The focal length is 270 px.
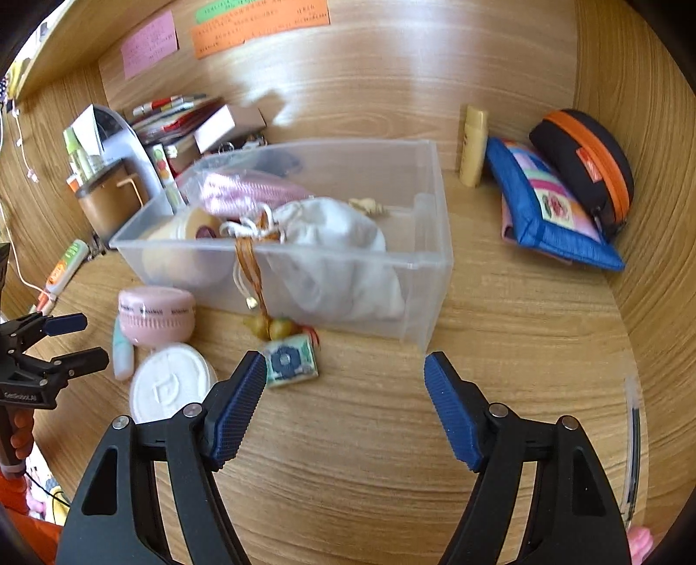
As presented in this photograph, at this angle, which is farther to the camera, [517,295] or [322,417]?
[517,295]

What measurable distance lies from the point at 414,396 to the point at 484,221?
198 millimetres

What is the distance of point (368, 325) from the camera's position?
0.163m

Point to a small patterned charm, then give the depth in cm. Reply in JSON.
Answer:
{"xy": [289, 359], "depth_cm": 15.3}

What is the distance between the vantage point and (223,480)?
0.113 metres

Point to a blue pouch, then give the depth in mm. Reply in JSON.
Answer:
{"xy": [548, 213], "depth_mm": 158}

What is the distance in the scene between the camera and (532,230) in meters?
0.160

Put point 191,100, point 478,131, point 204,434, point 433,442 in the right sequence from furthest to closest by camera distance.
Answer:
point 191,100 → point 478,131 → point 433,442 → point 204,434

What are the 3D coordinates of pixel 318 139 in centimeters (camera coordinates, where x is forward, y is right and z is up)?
(33.1, -3.6, 20.7)

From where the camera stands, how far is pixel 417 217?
243mm

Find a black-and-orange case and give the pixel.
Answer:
(587, 161)

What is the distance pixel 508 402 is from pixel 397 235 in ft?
0.544

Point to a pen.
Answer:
(633, 443)

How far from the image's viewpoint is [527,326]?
16.2 cm

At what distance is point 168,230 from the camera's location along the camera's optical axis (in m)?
0.176

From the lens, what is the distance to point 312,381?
155 millimetres

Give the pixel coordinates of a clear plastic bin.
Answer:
(429, 257)

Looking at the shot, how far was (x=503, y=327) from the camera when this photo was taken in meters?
0.164

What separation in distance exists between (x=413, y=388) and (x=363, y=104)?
32.3 centimetres

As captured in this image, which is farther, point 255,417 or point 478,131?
point 478,131

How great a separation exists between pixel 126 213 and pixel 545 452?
450 mm

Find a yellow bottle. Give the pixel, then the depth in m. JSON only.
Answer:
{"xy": [474, 146], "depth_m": 0.246}

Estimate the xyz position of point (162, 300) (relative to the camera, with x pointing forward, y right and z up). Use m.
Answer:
(0.142, -0.115, -0.007)
